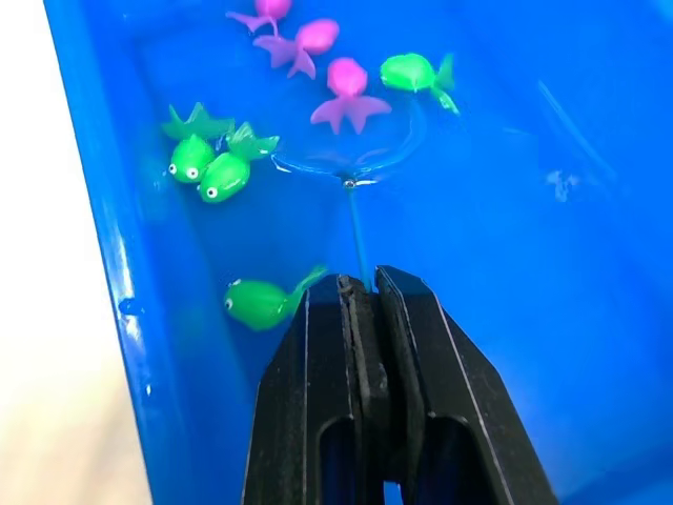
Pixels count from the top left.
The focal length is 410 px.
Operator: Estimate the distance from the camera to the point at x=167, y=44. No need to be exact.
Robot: I'd say 0.20 metres.
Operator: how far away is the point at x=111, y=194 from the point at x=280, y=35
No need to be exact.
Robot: Close to 0.14 metres.
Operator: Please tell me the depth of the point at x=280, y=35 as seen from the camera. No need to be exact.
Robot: The depth is 0.20 metres.
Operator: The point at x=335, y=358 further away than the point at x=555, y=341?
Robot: no
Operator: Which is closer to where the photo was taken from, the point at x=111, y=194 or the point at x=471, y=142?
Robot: It looks like the point at x=111, y=194 is nearer.
